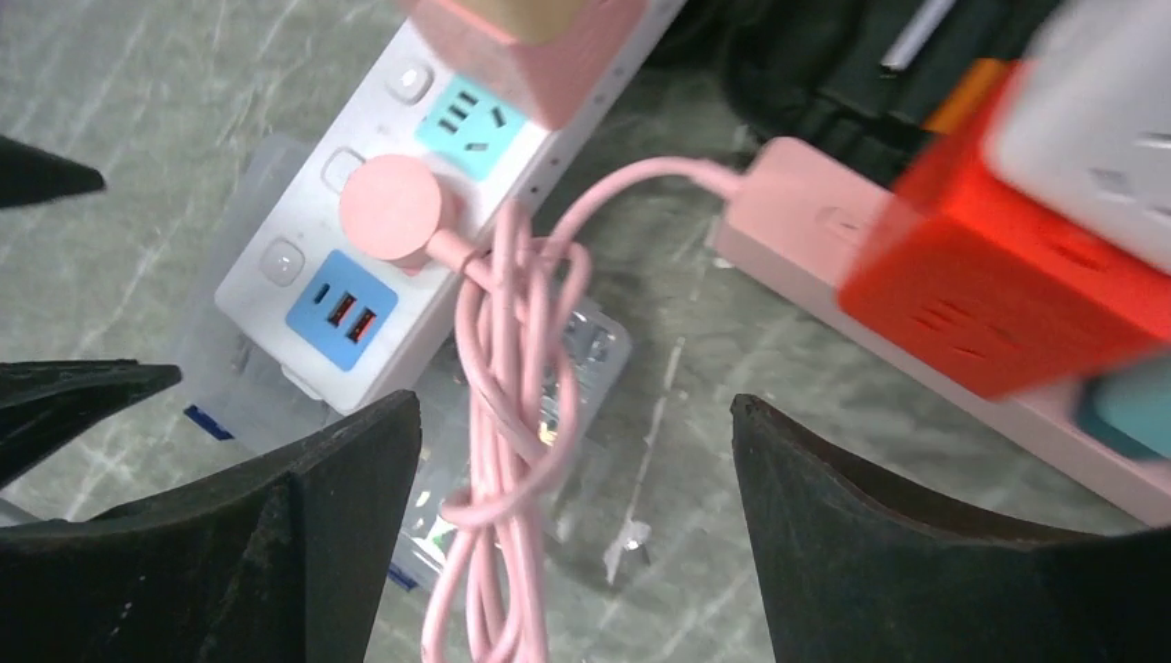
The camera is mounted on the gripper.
Q: For my lab report, what is the width of the pink plug near <401, 210>?
A: 1.3 inches
Q: How long is the pink plug near <401, 210> in reality?
A: 2.0 inches
